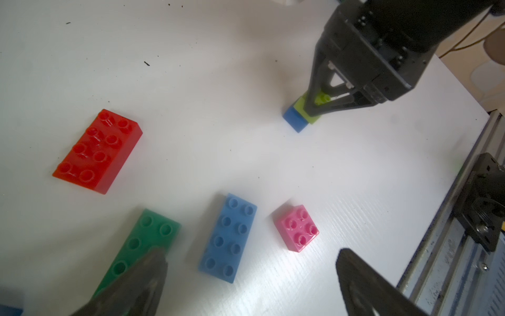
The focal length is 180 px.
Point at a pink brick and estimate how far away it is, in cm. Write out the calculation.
Position in the image: (297, 228)
Edges: (282, 237), (312, 220)
Span in the image = √((312 - 282)² + (237 - 220)²) = 34 px
Actual span ≈ 3.5 cm
Depth = focal length · actual span / span in the image = 180 · 3.5 / 34 = 18.5 cm
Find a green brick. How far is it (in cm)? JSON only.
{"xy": [155, 231], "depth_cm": 14.0}
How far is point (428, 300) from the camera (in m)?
0.212
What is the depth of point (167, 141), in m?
0.185
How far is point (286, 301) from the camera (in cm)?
16.9
